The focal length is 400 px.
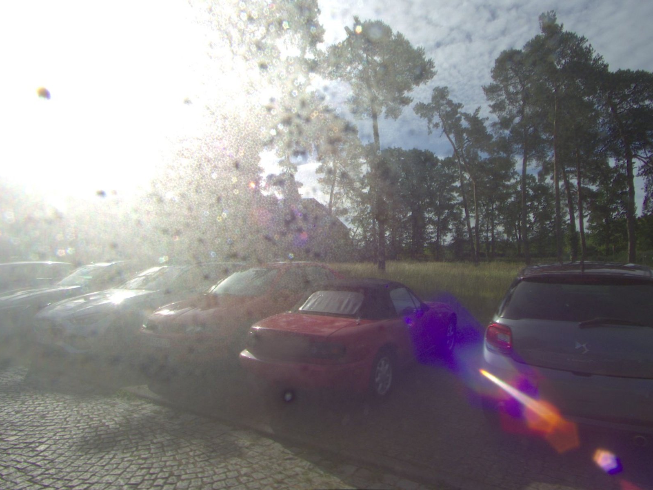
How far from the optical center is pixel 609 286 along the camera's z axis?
316cm

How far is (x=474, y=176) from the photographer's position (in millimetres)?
54203

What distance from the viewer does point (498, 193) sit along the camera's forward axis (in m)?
54.5

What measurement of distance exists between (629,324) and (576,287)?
1.74 feet

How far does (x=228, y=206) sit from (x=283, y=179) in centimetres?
246

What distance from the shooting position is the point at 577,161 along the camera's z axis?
130 ft

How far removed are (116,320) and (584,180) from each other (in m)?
48.3

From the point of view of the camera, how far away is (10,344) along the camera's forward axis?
25.8 feet

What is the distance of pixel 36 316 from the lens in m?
6.66

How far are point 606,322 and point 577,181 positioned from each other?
43.8 m

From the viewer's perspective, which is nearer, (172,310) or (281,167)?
(172,310)

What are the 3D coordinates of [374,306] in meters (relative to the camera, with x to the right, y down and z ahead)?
(0.56, 0.69, 4.62)

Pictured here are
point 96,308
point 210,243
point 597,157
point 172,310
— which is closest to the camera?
point 172,310

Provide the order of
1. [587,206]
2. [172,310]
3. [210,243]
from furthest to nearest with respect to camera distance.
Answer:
[587,206] > [210,243] > [172,310]

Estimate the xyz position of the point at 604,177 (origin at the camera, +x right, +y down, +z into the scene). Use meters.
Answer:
(29.45, -6.87, 41.09)

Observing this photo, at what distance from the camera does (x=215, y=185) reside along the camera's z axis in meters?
14.7

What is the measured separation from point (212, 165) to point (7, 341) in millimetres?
8353

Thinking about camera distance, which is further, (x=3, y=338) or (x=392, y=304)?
(x=3, y=338)

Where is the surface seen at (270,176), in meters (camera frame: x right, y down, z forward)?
(-2.21, -2.60, 16.12)

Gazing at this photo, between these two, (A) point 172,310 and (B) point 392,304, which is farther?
(A) point 172,310

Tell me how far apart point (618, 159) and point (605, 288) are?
47.6 meters

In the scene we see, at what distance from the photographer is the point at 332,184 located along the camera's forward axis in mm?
57067

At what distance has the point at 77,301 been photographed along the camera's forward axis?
6.96 metres
